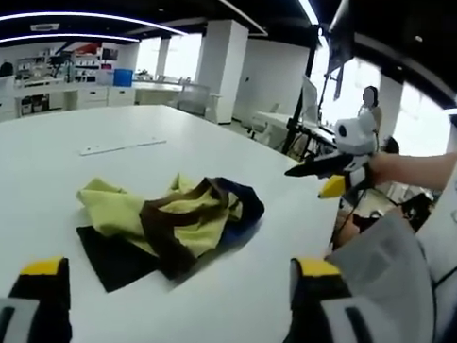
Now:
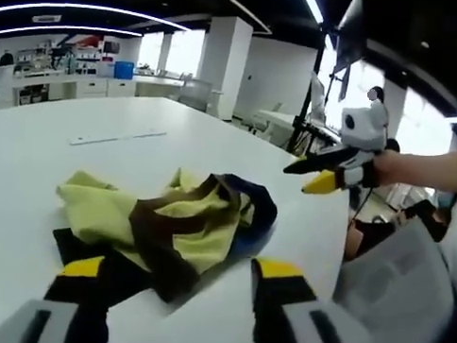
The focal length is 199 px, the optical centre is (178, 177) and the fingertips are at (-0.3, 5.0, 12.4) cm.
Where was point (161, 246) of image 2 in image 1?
[164, 236]
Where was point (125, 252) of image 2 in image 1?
[136, 242]
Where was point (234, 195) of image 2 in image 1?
[223, 194]
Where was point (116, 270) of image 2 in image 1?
[129, 257]
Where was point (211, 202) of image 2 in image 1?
[205, 201]
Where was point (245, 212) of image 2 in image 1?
[233, 208]
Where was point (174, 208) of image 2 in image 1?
[174, 206]
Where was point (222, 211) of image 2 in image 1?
[213, 207]
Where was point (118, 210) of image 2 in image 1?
[129, 209]
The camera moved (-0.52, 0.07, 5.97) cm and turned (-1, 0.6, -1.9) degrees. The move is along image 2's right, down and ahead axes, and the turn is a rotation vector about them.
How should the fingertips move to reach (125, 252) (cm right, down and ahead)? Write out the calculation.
Same point in image 1: (136, 242)
Lens distortion: too large to triangulate
Estimated depth: about 20.6 cm
Right of the camera: about -6.0 cm
Down from the camera: about 8.5 cm
Offset = (right, down, depth) - fingertips = (-6.0, 8.5, 20.6) - (-0.3, 5.0, 12.4) = (-5.7, 3.5, 8.2) cm
Is that point where the fingertips would close? no
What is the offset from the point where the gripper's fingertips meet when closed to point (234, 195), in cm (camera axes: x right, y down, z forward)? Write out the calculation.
Same point in image 1: (223, 194)
Lens distortion: small
With the camera's turn undone = (223, 194) rotated by (1, -0.6, 1.9) degrees = (220, 192)
Parallax in x = 220 - 234 = -14 px
Pixels from centre = 220 - 178 = 42 px
Depth = (focal length * move right - pixels from centre * move ahead) / parallax = (199 * (-0.52) - 42 * 5.97) / (-14) = (-103.48 - 250.74) / (-14) = -354.22 / (-14) = 25.3 cm
Right of the camera: about 7.3 cm
Down from the camera: about 2.3 cm
Offset = (right, down, depth) - fingertips = (7.3, 2.3, 25.3) - (-0.3, 5.0, 12.4) = (7.6, -2.7, 12.9) cm
Is that point where the fingertips would close? no
